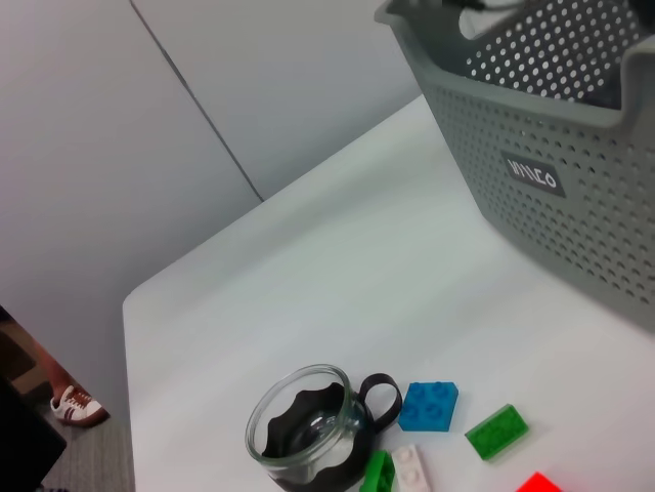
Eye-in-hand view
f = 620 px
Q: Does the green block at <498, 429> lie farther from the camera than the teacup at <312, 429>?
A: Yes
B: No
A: B
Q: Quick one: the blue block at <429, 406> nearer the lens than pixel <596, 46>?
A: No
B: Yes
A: B
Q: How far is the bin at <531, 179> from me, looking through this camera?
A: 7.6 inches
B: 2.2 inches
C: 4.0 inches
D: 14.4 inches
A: D
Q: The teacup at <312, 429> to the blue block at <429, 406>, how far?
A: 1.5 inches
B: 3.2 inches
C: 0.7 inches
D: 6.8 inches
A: B
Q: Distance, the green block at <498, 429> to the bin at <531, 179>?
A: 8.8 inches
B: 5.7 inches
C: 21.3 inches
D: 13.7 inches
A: B
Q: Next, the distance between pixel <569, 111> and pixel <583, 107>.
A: 0.3 inches
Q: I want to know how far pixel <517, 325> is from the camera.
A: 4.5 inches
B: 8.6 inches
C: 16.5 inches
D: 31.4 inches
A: C
